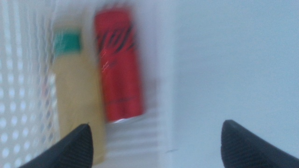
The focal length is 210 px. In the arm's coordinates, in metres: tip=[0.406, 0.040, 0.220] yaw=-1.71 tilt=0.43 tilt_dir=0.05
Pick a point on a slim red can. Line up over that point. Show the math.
Slim red can: at (118, 65)
Where the gripper would land: (166, 108)
Gap right in the image ≈ -0.056 m
Gap up in the image ≈ 0.061 m
Image right, in the arm's axes = (cos(yaw), sin(yaw)) = (cos(-1.71), sin(-1.71)) = (-0.139, -0.990)
Image up, in the arm's axes = (-sin(yaw), cos(yaw)) = (0.990, -0.139)
Move = gap right × image right + gap up × image up = -0.056 × (-0.139, -0.990) + 0.061 × (0.990, -0.139) = (0.068, 0.047) m
New position = tip + move = (0.406, 0.040) + (0.068, 0.047) = (0.474, 0.087) m
Length of the move = √(0.068² + 0.047²) = 0.083 m
Lined up already (within 0.02 m)? 0.083 ≥ 0.02, so no
